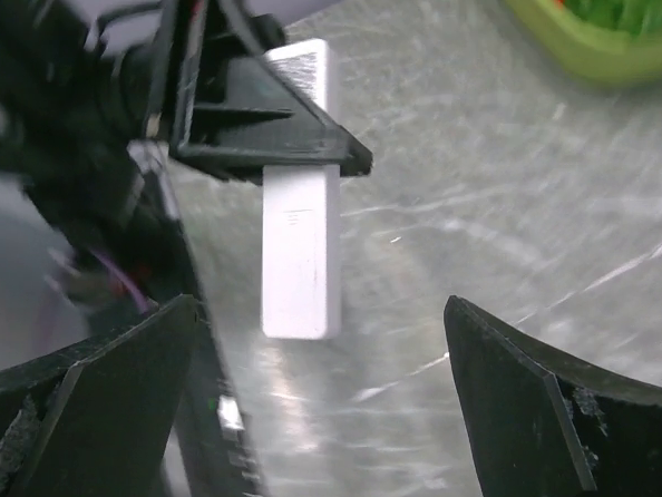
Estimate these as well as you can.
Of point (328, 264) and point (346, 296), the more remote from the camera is point (346, 296).
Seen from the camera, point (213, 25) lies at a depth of 224 millimetres.
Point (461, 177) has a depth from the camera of 461 millimetres.
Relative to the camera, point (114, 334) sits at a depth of 105 millimetres.
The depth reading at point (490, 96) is 500 millimetres.
